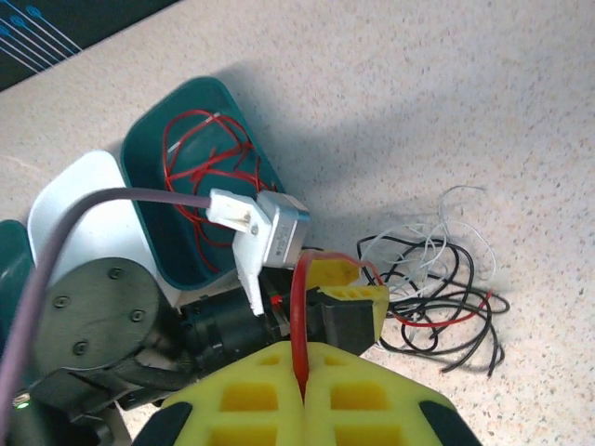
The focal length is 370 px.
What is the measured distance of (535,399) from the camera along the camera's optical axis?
0.303 meters

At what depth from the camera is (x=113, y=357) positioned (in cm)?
16.4

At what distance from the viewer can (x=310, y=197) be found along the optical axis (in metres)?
0.421

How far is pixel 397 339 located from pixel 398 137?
21.5 cm

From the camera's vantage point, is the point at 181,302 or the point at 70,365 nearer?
the point at 70,365

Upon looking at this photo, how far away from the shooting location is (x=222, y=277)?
0.371 metres

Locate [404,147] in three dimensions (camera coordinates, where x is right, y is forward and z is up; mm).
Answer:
(115, 396, 87)

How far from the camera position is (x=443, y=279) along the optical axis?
351 millimetres

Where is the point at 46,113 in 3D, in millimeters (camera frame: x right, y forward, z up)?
(-451, 642, 201)

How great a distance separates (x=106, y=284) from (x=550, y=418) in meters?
0.350

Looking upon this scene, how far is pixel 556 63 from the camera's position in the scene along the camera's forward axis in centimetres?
36.1

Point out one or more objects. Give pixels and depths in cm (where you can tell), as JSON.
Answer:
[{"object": "teal tray", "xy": [186, 253], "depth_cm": 44.6}, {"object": "red cable", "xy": [298, 297]}]

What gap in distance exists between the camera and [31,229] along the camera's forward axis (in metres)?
0.482

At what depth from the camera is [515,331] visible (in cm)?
32.0

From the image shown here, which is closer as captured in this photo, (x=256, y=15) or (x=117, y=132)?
(x=256, y=15)

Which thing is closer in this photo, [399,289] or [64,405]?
[64,405]

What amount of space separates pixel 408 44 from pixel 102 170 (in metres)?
0.432

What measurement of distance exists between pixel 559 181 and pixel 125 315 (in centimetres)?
37.3
